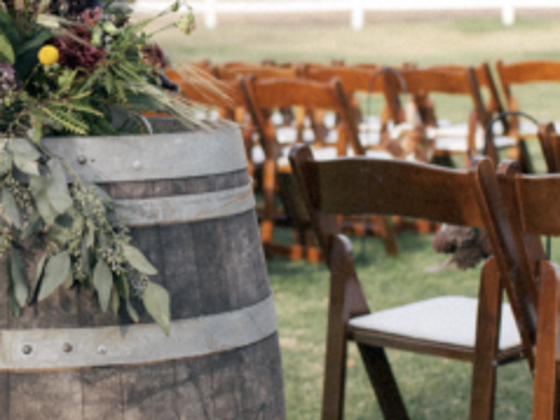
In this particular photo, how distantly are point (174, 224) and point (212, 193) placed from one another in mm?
102

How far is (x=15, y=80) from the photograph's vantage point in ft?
7.58

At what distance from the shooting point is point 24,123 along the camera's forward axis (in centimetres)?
233

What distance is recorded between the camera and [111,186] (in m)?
2.35

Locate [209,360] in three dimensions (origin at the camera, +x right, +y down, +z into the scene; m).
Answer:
(-0.12, 0.25, 2.43)

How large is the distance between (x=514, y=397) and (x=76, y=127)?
2.99m

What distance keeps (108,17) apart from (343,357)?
1491mm

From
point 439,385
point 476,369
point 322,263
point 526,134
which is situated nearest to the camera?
point 476,369

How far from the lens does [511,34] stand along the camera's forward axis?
2023cm

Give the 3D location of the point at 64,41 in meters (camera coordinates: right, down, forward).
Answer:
(-0.36, -0.28, 2.37)

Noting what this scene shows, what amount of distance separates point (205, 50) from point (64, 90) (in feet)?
56.4

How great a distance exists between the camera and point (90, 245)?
7.37ft

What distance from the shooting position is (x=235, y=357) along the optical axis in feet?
8.16

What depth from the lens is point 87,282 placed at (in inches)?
90.4

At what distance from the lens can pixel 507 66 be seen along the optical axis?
838cm

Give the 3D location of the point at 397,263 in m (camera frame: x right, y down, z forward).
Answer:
(0.59, 0.27, 7.41)

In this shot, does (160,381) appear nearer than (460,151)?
Yes

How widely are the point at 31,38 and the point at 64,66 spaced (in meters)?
0.08

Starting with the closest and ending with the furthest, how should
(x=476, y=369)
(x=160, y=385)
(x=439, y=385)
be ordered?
(x=160, y=385)
(x=476, y=369)
(x=439, y=385)

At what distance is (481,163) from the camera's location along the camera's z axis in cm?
314

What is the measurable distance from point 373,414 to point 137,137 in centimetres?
269

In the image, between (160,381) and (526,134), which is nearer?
(160,381)

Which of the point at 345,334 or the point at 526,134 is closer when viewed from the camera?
the point at 345,334
